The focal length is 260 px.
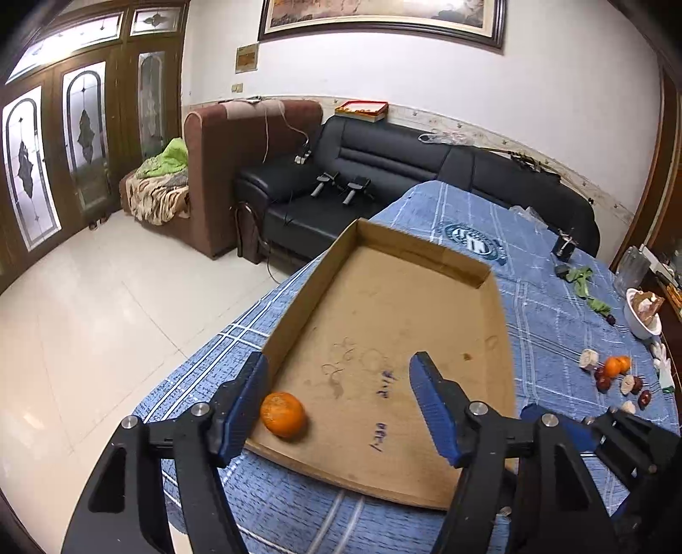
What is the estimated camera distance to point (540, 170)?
1.085 m

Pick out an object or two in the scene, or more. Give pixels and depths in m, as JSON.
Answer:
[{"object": "orange", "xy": [282, 414], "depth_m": 0.155}, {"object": "blue checked tablecloth", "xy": [541, 307], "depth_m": 0.330}]

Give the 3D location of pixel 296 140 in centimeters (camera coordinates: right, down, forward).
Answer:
(-27.6, -94.5, 149.9)

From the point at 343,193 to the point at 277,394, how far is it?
1.376 meters

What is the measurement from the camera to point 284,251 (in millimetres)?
1331

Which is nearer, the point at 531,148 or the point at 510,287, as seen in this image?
the point at 510,287

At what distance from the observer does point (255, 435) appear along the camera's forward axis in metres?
0.163

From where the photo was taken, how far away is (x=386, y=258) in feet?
1.147

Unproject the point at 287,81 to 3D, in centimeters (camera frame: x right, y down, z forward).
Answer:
(-41.5, -165.2, 160.6)

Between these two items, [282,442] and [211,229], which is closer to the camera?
[282,442]

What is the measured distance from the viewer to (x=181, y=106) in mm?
2173

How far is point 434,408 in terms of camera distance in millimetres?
84

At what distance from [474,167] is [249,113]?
1242 mm

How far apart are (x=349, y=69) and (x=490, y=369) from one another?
1.963 m

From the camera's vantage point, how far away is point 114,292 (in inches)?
48.13

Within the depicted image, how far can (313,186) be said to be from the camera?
140.0 cm

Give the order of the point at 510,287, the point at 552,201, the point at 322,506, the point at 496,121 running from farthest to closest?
the point at 496,121 → the point at 552,201 → the point at 510,287 → the point at 322,506

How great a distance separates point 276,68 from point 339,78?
0.620 m
